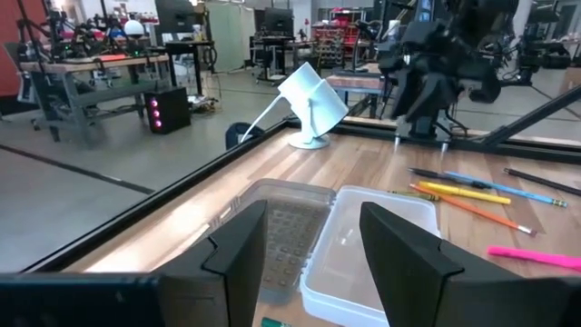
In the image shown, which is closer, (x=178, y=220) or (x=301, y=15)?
(x=178, y=220)

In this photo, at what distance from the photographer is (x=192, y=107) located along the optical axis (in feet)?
13.144

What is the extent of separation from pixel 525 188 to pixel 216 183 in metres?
0.554

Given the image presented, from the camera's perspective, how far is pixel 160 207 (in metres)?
0.470

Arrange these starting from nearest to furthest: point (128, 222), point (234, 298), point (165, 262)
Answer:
point (234, 298), point (165, 262), point (128, 222)

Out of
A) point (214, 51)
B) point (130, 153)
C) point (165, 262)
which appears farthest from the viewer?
point (214, 51)

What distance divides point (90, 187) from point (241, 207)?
2381 mm

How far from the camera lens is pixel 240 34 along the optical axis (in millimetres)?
5120

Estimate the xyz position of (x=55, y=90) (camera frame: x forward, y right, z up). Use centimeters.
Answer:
(301.1, -245.3, 78.9)

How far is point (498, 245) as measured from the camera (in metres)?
0.379

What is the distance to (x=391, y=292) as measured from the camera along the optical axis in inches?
3.24

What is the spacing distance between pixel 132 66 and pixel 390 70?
12.313 feet

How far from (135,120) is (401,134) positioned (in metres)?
4.163

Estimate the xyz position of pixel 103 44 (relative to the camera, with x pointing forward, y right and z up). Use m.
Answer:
(3.247, -2.106, 1.357)

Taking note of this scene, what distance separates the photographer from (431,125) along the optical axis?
2.306ft

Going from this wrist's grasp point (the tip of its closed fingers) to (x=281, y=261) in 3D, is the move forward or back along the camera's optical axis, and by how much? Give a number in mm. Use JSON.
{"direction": "forward", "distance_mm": 246}

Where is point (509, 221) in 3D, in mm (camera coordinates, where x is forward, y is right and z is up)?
(422, 315, -79)

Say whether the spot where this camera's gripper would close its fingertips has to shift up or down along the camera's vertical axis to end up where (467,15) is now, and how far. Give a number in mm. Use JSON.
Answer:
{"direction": "up", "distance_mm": 222}

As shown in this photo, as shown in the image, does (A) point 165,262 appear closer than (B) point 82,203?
Yes

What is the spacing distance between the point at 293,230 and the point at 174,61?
14.223 ft

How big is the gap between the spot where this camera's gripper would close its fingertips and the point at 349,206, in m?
0.353

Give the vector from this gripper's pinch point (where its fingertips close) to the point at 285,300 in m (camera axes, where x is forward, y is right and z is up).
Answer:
(0.195, -0.017, -0.120)

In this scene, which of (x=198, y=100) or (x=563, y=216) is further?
(x=198, y=100)

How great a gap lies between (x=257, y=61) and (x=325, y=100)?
5.132 metres

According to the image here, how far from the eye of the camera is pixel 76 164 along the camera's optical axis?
2.685 meters

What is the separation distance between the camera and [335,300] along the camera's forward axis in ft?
0.867

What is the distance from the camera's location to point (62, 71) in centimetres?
273.3
